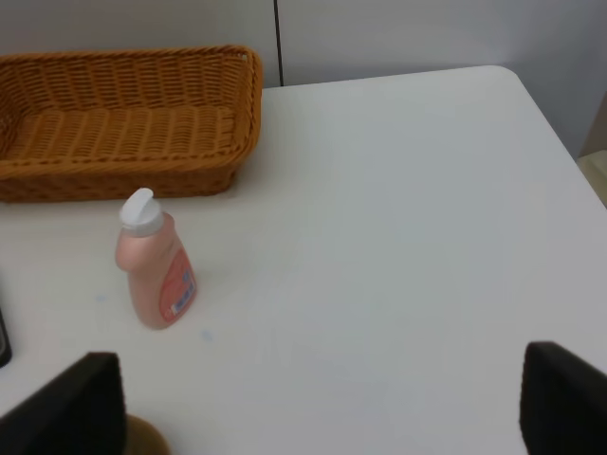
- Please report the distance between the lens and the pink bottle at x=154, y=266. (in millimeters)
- about 411 mm
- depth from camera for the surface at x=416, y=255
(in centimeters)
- about 49.5 cm
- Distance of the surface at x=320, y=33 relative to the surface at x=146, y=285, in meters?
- about 0.381 m
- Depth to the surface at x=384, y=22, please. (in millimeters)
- about 652 mm
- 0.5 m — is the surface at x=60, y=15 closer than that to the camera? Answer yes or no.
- no
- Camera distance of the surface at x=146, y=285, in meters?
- about 0.419 m
